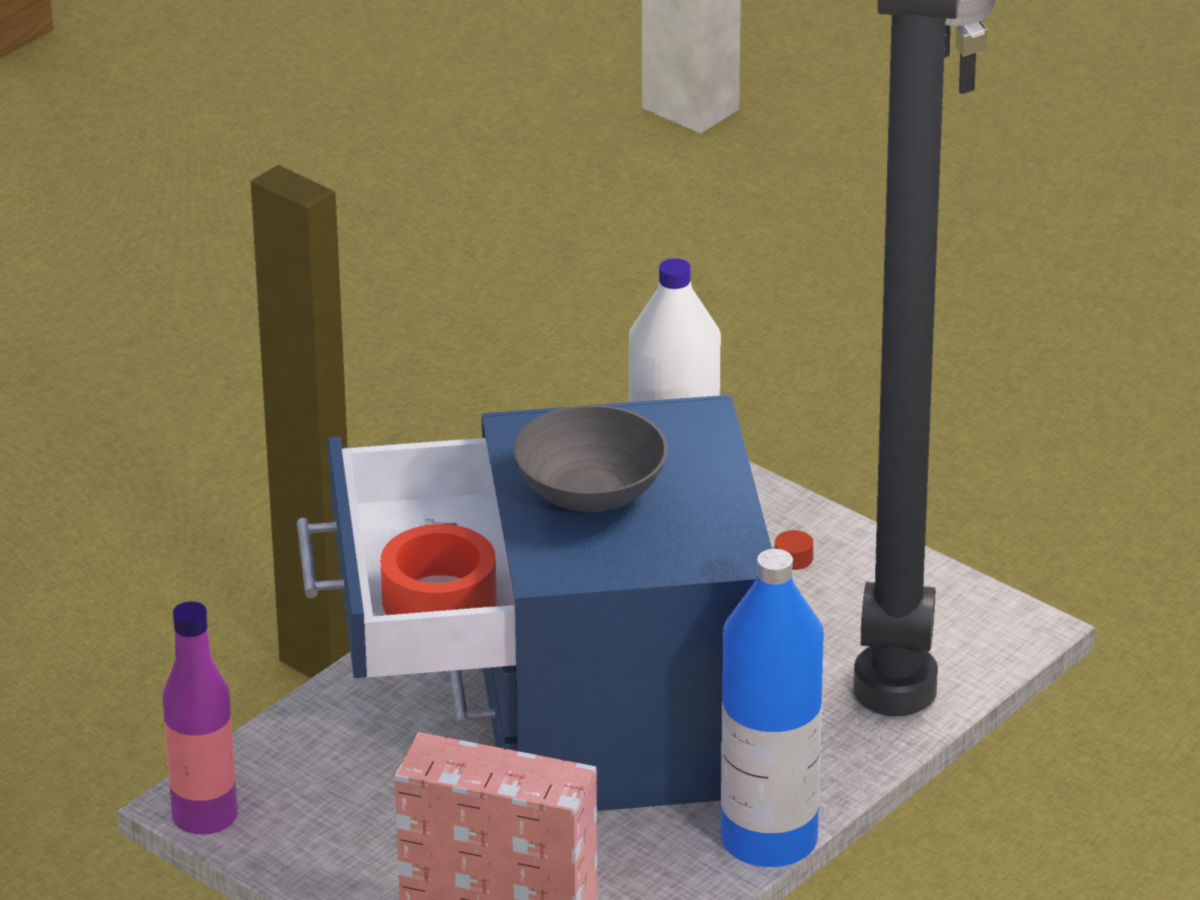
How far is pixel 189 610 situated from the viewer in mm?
3905

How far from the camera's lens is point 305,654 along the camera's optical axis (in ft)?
18.279

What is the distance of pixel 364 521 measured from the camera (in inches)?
161.97

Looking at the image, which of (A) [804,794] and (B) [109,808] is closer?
(A) [804,794]

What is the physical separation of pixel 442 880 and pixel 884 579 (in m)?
0.551

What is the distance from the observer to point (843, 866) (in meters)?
5.290

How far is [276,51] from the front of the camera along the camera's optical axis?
22.565 ft

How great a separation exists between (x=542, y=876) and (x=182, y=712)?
39.7cm

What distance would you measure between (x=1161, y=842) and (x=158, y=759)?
122.9 centimetres

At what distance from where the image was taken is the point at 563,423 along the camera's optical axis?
404.3cm

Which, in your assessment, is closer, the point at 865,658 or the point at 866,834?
the point at 865,658

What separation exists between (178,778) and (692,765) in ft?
1.522

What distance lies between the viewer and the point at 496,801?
3.707 metres

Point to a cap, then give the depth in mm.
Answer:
(796,547), 4329 mm

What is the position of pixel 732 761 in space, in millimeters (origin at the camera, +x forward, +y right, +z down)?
(3923, 117, 276)

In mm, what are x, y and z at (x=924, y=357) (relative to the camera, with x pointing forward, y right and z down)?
(3904, 286, -81)

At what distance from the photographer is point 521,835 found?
12.206ft
